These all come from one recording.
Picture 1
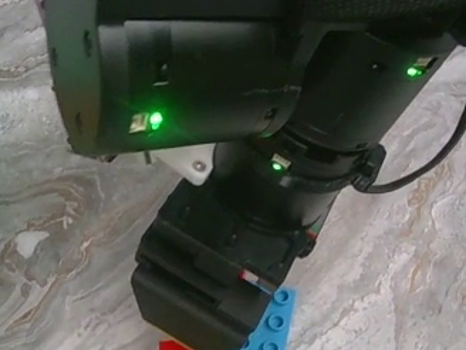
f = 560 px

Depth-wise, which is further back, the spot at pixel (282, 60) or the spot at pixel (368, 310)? the spot at pixel (368, 310)
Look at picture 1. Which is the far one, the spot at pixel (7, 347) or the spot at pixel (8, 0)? the spot at pixel (8, 0)
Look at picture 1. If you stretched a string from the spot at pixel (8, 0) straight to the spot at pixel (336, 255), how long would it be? 35.3 cm
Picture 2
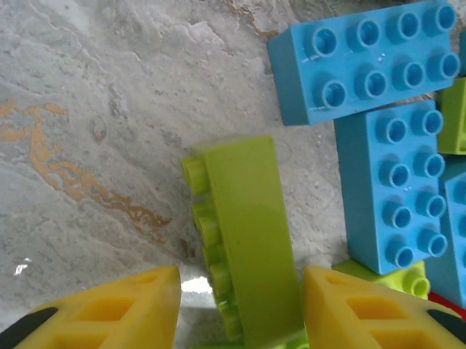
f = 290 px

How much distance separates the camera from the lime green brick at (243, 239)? 7.8 cm
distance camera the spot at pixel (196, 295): 11.0 cm
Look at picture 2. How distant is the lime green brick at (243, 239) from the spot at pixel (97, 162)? 5.5 cm
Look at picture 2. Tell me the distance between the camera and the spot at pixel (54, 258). 9.4 cm
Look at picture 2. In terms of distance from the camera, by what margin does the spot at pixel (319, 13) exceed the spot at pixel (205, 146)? 2.8 cm
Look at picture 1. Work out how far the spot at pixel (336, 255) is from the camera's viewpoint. 35.7 cm
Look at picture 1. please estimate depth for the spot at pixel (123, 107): 14.1 cm
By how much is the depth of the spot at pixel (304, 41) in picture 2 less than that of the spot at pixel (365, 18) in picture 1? 6.1 cm
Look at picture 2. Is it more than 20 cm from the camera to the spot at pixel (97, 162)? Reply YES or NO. NO
